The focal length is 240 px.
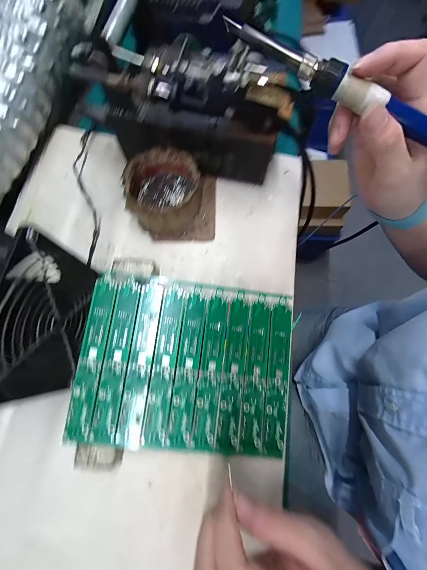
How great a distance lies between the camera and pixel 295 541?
5.73 inches

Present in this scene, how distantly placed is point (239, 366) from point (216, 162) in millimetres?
227

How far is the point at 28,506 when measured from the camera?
0.746 ft

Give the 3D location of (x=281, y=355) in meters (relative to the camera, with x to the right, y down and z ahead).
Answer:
(0.066, 0.068, 0.232)

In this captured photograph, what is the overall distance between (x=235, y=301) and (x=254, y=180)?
0.160m

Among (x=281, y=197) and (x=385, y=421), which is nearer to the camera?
(x=385, y=421)

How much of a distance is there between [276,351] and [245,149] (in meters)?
0.211

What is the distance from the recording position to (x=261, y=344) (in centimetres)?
23.4

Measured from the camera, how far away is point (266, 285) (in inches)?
10.60

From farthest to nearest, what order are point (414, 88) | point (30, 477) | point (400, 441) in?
1. point (30, 477)
2. point (400, 441)
3. point (414, 88)

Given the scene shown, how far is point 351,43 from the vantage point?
3.118 ft

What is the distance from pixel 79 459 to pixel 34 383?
78mm

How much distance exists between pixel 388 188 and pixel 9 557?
429 millimetres

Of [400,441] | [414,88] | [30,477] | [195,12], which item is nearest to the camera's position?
[414,88]

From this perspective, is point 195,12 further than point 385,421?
Yes

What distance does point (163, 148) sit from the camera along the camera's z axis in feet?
0.880

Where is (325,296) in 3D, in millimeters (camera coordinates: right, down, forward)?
(429, 43, 922)

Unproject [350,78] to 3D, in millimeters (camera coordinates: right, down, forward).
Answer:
(85, -128, 149)

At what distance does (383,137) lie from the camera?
0.496 feet

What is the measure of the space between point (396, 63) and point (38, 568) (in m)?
0.451

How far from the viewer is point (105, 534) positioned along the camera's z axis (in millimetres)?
215

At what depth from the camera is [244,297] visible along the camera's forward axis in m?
0.240

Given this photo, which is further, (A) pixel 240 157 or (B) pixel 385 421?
(A) pixel 240 157
